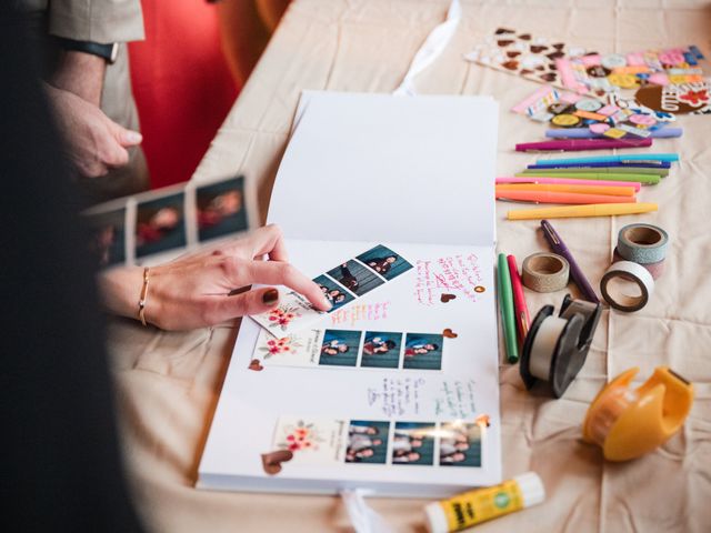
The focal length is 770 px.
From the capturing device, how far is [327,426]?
2.18ft

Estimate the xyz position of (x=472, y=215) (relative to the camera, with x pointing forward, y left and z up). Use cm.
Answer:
(91, -14, 6)

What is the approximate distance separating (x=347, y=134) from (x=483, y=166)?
197 millimetres

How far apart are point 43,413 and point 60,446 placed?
1cm

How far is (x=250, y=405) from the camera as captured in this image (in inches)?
27.3

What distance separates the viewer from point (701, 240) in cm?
88

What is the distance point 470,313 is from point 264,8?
193 centimetres

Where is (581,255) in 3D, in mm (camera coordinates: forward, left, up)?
(866, -253, 12)

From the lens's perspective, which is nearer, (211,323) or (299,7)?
(211,323)

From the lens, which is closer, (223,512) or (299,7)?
(223,512)

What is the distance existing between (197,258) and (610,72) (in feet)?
2.42

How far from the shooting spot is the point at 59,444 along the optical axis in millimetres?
225

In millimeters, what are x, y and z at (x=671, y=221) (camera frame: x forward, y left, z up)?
(910, -371, 53)

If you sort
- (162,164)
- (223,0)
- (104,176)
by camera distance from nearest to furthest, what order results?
(104,176)
(162,164)
(223,0)

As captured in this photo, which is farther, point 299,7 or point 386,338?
point 299,7

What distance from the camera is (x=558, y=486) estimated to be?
616 millimetres

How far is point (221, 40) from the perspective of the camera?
2.33m

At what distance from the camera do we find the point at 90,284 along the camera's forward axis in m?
0.21

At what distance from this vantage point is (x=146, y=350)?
779mm

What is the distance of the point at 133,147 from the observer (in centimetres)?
160

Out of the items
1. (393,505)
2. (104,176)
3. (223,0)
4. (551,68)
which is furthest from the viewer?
(223,0)

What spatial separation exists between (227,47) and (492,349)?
6.00ft

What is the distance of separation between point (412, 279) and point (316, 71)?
0.57 metres
